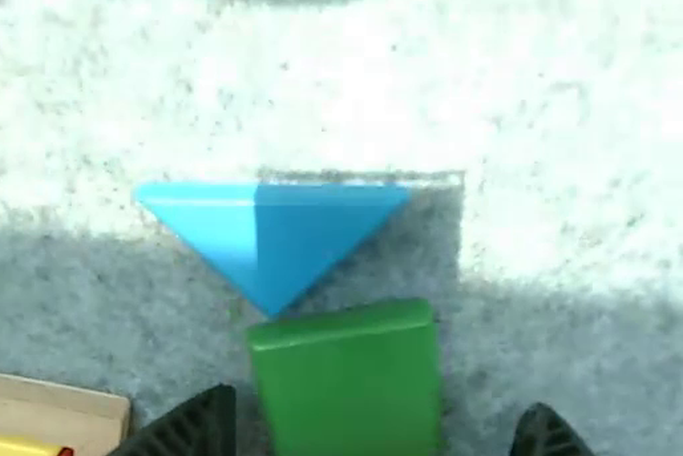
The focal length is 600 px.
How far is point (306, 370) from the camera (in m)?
0.115
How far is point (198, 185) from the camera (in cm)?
10.9
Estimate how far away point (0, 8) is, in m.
0.103
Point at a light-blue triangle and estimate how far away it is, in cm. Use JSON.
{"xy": [274, 238], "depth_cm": 10.7}
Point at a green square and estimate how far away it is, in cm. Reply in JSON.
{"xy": [347, 383], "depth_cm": 11.6}
